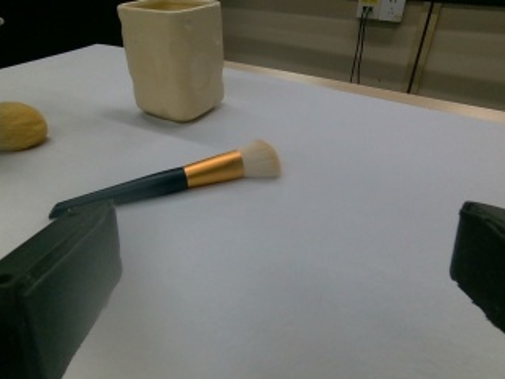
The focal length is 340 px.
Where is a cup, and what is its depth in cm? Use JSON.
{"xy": [171, 27], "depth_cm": 30.2}
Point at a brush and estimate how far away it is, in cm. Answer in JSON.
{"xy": [8, 128], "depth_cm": 30.0}
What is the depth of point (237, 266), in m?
0.20
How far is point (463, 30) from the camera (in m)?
1.23
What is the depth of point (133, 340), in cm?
16.7
